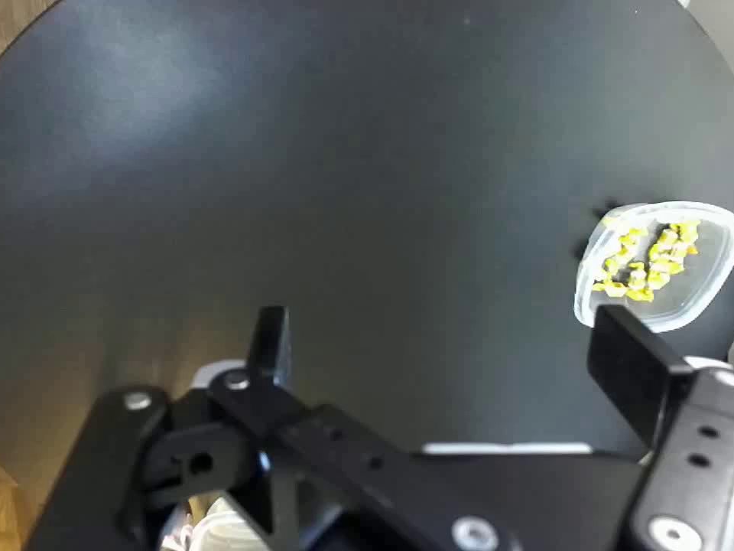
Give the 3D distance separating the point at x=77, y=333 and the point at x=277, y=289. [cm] 24 cm
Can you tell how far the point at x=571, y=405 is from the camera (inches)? 33 in
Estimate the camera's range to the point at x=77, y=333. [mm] 646 mm
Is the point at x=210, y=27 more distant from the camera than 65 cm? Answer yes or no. No
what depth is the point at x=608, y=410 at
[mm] 870 mm
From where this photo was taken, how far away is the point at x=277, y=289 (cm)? 66 cm
